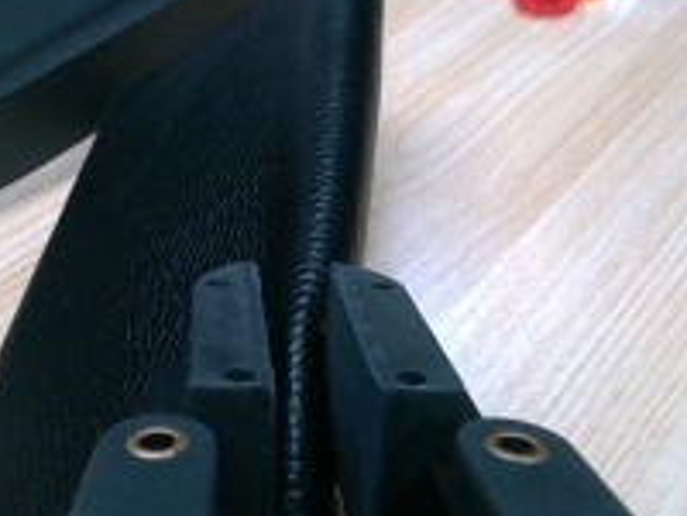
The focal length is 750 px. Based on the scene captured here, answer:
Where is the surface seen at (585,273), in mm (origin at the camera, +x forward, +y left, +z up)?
(198, -59, -4)

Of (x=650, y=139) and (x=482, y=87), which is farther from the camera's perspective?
(x=482, y=87)

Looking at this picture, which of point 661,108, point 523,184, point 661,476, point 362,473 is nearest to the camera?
point 362,473

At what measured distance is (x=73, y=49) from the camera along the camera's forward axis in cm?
29.8

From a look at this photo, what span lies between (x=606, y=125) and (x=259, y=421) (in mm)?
192

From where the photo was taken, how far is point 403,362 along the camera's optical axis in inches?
3.21

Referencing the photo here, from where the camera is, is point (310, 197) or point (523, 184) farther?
point (523, 184)

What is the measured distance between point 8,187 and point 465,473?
8.20 inches

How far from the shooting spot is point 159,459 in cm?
6.6

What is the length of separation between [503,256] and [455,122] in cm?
6.0

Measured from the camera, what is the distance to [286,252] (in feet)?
0.47

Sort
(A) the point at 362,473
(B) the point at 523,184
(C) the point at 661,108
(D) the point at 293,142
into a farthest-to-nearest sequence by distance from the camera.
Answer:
1. (C) the point at 661,108
2. (B) the point at 523,184
3. (D) the point at 293,142
4. (A) the point at 362,473

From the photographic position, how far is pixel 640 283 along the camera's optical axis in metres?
0.20

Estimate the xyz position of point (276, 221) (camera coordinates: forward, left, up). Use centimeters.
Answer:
(16.0, 1.5, 0.8)

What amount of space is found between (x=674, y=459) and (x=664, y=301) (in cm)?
4.3

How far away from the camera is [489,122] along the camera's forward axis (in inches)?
9.61

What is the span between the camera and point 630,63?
0.26 m

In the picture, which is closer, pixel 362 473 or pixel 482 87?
pixel 362 473

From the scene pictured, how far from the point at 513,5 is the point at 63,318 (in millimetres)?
210

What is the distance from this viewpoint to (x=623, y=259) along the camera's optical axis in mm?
201

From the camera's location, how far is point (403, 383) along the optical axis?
0.261 ft

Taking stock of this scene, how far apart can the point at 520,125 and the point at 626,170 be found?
0.113ft

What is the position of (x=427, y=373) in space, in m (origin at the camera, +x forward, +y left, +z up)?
(0.080, -0.008, -0.012)
